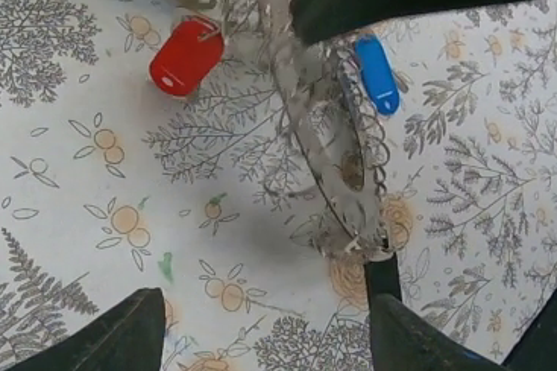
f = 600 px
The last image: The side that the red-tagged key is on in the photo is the left.
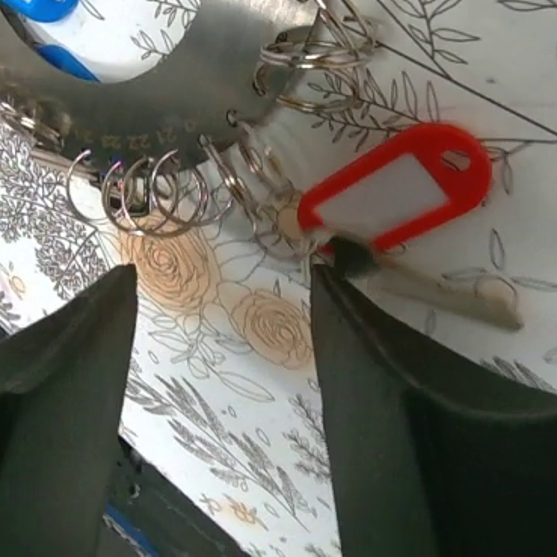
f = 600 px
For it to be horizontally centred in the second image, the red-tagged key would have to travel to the left.
